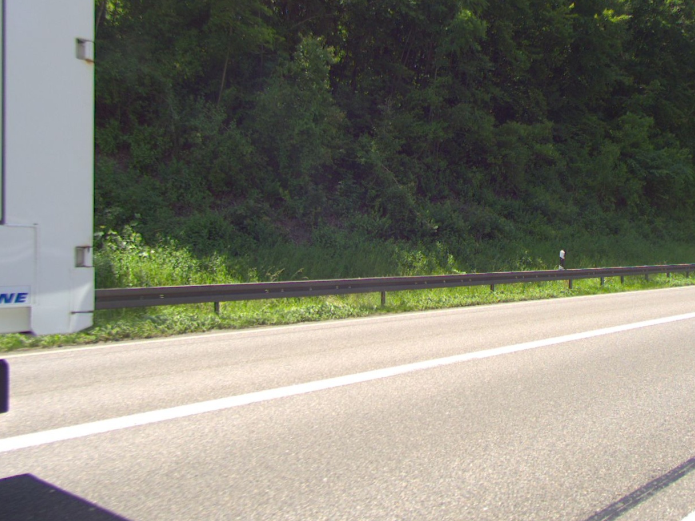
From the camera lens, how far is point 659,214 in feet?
120

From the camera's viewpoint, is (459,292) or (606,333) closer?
(606,333)

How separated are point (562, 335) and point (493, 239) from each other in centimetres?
1364

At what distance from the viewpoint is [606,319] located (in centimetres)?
1116

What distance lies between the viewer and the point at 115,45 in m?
2.08

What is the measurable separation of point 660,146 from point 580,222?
20590mm

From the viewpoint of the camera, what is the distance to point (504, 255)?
832 inches

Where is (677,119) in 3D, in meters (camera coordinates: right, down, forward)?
(26.48, -10.85, 43.79)

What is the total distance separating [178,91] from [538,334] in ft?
26.6

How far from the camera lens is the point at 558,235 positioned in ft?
82.9

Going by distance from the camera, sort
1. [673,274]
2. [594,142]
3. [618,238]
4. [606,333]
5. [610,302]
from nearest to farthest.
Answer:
[606,333] < [610,302] < [673,274] < [618,238] < [594,142]

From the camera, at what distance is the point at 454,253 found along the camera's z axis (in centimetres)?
1980

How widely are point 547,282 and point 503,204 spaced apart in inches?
288

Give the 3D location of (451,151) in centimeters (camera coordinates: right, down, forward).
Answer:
(544, -543, 2893)

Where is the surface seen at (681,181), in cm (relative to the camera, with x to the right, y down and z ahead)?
(2522, -572, 4137)

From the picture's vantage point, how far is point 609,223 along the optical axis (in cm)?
2983

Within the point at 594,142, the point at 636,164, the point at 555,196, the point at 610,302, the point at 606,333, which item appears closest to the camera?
the point at 606,333

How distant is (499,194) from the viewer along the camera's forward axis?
95.4 ft

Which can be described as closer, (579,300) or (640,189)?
(579,300)

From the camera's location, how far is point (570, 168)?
33.4m

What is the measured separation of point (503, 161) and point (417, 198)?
6.94 metres

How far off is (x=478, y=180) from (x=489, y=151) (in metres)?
1.57

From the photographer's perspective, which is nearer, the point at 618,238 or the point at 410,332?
the point at 410,332
